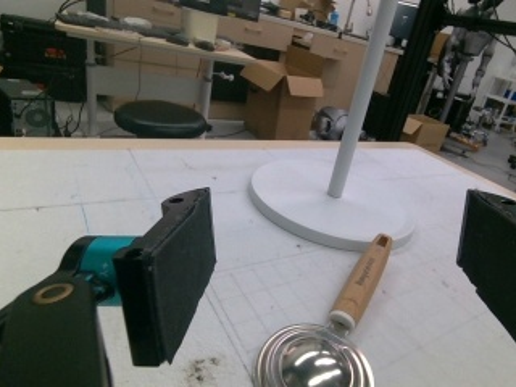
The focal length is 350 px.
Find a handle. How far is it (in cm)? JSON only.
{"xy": [357, 294], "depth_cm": 26.7}
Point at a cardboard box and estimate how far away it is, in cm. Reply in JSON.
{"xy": [284, 89], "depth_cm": 231.9}
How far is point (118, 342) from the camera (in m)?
0.210
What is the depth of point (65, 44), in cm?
228.4
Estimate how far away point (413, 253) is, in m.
0.378
